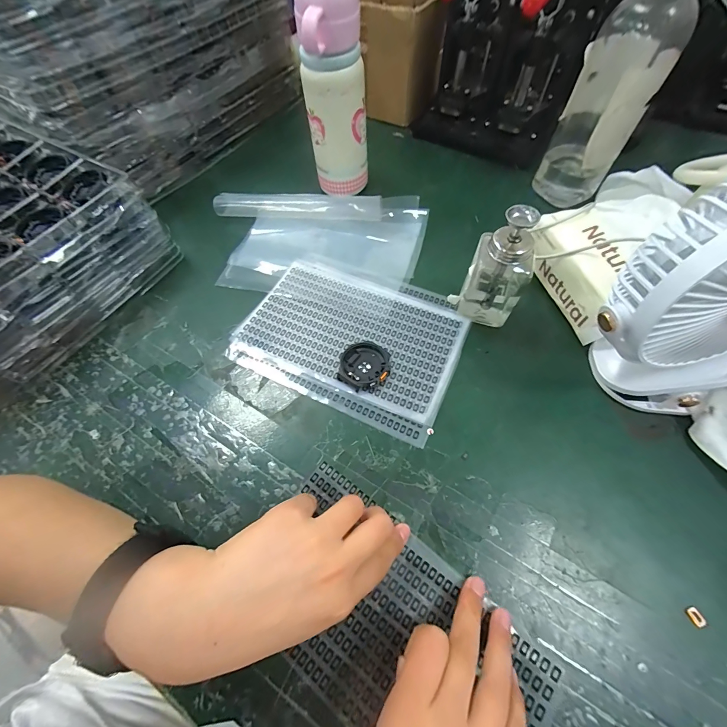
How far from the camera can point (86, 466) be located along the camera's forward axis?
30.0cm

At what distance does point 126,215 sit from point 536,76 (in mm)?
594

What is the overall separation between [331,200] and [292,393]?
286mm

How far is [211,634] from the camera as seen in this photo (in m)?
0.156

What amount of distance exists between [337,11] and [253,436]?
421mm

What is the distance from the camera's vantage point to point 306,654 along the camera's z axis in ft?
0.754

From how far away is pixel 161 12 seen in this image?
427mm

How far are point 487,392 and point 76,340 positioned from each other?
0.450 m

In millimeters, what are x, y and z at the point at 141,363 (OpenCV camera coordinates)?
(-240, 0, 355)

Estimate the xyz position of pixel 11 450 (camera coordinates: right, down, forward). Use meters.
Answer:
(-0.333, 0.083, 0.310)

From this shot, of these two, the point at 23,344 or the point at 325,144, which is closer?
the point at 23,344

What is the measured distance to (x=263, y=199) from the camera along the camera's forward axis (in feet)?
1.496

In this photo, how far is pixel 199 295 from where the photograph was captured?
1.337 feet

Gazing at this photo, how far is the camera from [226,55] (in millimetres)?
517

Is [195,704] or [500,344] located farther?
[500,344]

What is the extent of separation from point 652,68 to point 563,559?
0.486 metres

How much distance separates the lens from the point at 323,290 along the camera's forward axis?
39.1 cm

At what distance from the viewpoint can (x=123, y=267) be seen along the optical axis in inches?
14.76

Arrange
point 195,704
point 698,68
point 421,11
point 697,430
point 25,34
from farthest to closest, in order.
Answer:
point 698,68, point 421,11, point 25,34, point 697,430, point 195,704

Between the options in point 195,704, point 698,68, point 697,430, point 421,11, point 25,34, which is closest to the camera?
point 195,704

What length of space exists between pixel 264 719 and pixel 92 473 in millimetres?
239

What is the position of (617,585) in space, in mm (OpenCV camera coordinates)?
(191, 167, 246)

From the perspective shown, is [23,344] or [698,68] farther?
[698,68]
